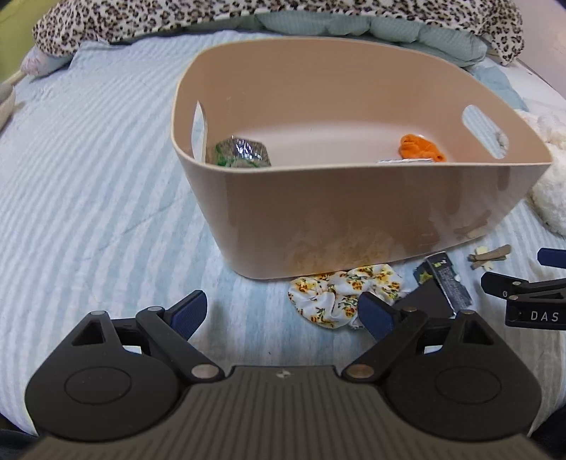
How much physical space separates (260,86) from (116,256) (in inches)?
8.49

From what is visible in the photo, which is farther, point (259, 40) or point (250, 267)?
point (259, 40)

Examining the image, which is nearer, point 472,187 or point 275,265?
point 472,187

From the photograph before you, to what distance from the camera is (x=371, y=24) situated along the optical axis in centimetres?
53.6

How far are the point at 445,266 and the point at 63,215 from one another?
368 millimetres

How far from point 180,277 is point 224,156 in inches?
4.06

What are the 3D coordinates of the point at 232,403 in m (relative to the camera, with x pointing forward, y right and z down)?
(0.048, -0.011, 0.038)

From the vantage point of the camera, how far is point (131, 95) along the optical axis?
13.31 inches

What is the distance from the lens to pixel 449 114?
0.26m

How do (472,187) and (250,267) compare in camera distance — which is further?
(250,267)

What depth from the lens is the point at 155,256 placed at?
0.20 meters

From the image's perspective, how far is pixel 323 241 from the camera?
0.469ft

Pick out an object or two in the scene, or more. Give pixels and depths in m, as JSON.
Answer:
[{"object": "striped bed", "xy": [88, 177], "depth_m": 0.239}, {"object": "orange cloth", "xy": [419, 147], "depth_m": 0.268}, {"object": "beige bin", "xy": [354, 219], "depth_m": 0.127}, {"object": "green packet", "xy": [243, 153], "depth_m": 0.220}, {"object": "floral scrunchie", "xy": [339, 295], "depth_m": 0.172}]

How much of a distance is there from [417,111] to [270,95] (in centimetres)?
19.3

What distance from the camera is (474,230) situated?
184mm

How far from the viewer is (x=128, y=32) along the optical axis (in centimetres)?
48.0

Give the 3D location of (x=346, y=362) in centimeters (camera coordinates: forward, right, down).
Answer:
(16.2, 4.3, 9.0)

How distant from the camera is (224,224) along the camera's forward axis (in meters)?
0.13
